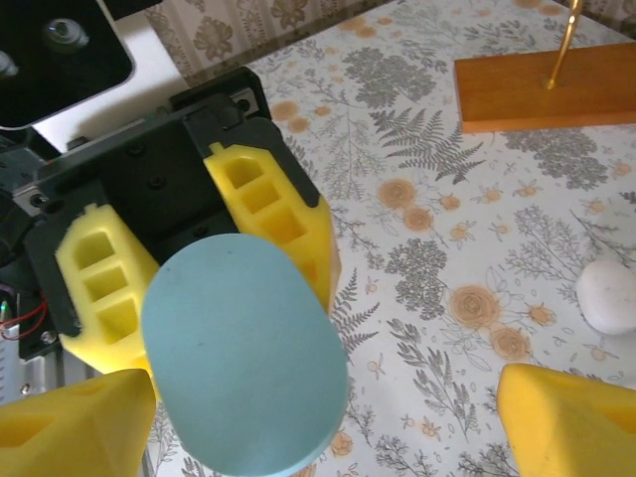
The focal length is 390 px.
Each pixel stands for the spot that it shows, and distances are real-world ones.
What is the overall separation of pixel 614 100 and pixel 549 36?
6.44 inches

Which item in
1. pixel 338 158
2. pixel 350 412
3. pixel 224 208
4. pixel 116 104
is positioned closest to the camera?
pixel 116 104

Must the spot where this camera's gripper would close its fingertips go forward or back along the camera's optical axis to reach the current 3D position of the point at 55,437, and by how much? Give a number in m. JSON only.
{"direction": "back", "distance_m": 0.031}

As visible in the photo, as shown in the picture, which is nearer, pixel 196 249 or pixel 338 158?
pixel 196 249

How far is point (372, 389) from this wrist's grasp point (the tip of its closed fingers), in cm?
25.0

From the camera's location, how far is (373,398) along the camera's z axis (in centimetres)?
31.8

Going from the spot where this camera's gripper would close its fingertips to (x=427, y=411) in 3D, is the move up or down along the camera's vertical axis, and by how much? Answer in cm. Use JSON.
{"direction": "down", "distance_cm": 10.2}

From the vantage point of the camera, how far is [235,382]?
0.08 m

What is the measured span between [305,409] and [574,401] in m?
0.05

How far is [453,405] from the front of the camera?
0.30 meters

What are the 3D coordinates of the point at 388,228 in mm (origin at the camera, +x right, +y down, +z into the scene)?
(70, -11, 405)

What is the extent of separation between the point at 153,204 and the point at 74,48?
0.198 ft

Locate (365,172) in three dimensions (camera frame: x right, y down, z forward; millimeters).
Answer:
(51, -76, 452)

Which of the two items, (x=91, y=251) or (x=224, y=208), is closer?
(x=91, y=251)

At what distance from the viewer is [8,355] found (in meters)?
0.40

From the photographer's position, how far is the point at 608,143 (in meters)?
0.41

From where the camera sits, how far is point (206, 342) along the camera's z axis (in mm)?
84

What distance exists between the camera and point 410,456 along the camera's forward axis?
291mm

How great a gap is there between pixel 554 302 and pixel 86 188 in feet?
1.17

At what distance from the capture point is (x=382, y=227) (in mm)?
407

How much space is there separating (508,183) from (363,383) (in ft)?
0.84

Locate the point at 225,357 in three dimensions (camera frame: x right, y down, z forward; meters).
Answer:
(-0.020, 0.025, 0.082)

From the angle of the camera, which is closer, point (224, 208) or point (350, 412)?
point (224, 208)

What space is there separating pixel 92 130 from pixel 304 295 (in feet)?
0.35

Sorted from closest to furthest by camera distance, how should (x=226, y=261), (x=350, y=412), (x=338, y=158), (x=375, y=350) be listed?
(x=226, y=261) → (x=350, y=412) → (x=375, y=350) → (x=338, y=158)

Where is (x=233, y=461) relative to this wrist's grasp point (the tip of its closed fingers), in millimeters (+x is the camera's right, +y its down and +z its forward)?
(-18, 7, -20)

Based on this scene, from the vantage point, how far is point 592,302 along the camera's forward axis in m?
0.31
